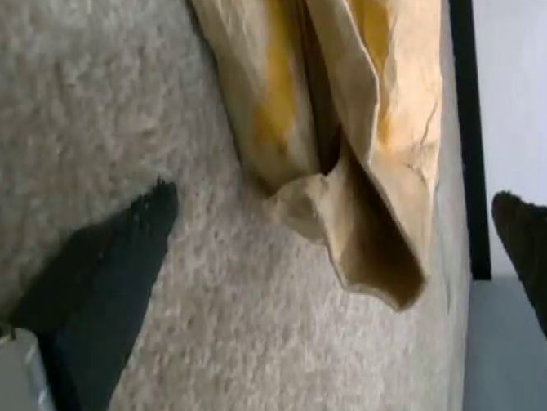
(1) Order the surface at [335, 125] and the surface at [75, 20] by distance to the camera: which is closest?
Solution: Should be the surface at [75, 20].
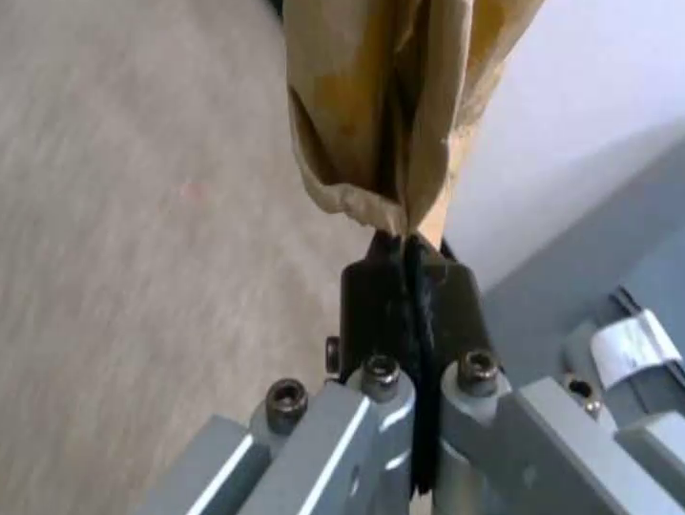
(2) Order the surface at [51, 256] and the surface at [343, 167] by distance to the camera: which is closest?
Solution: Should be the surface at [343, 167].
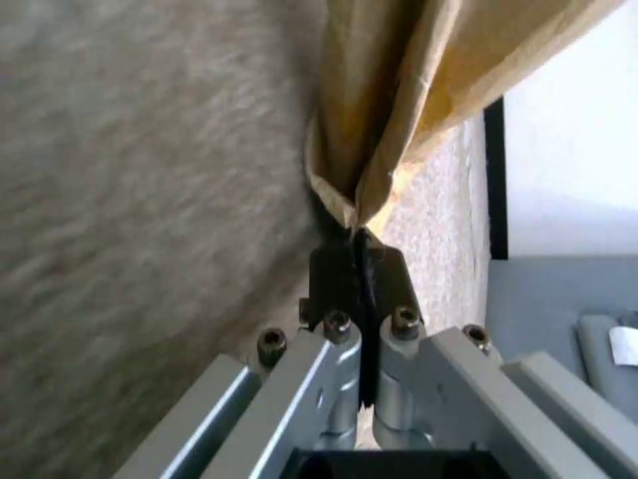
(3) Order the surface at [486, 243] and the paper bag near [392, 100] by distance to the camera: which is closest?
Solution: Should be the paper bag near [392, 100].
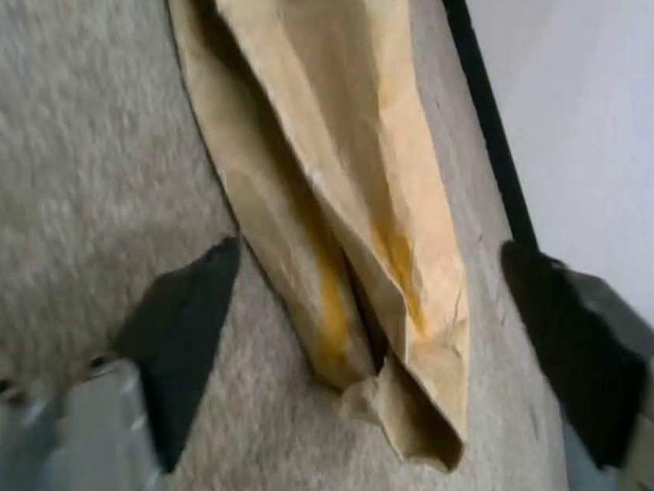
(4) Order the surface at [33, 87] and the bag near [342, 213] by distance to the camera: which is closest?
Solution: Should be the surface at [33, 87].
